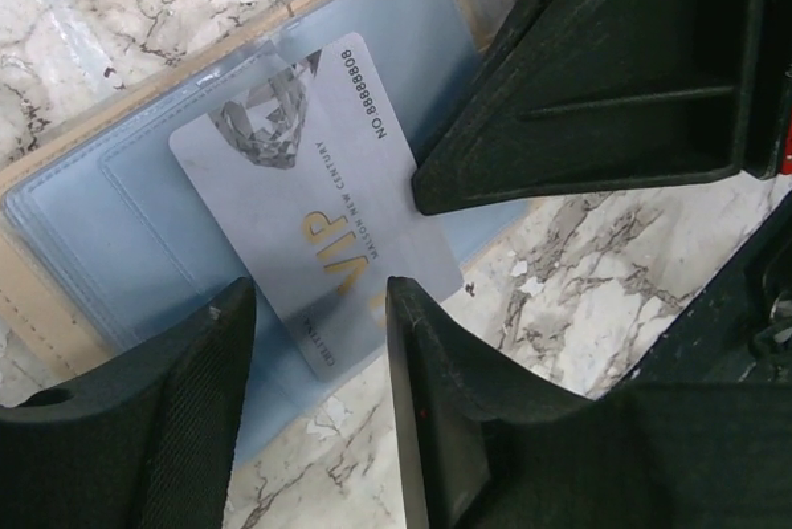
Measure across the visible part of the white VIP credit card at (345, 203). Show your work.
Physical size ~ 5.5 cm
Edges: (243, 260), (414, 165)
Size in pixels = sqrt((414 - 243)**2 + (260 - 165)**2) = 196 px
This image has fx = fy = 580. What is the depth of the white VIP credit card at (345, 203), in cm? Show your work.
Distance from the camera = focal length * physical size / size in pixels = 580 * 5.5 / 196 = 16.3 cm
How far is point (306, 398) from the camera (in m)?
0.171
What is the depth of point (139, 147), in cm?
14.0
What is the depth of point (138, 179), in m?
0.141
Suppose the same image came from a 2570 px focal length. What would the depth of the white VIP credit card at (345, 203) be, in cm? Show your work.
Distance from the camera = focal length * physical size / size in pixels = 2570 * 5.5 / 196 = 72.1 cm
